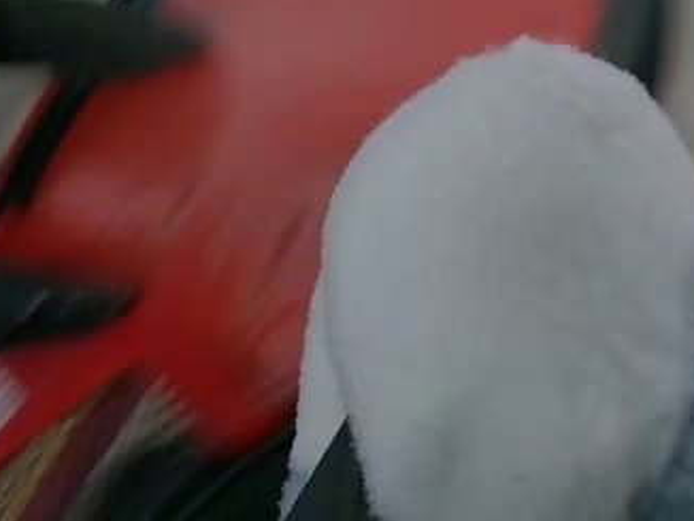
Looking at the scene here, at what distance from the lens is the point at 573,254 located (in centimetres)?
6.1

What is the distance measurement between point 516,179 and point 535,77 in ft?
0.034

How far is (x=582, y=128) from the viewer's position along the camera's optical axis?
65mm

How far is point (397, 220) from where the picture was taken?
2.57 inches

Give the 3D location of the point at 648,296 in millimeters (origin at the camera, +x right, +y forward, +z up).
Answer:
(22, 60, -3)

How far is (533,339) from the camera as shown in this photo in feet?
0.194

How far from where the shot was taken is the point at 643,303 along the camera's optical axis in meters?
0.060

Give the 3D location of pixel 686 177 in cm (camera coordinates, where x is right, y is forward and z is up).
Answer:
(2.7, 6.6, 0.7)

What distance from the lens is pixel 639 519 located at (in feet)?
0.189

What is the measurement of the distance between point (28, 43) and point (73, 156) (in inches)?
1.23

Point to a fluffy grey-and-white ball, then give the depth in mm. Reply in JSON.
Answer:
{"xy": [569, 328], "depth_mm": 59}

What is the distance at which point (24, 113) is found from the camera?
243 millimetres

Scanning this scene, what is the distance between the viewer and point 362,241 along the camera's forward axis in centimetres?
6.7
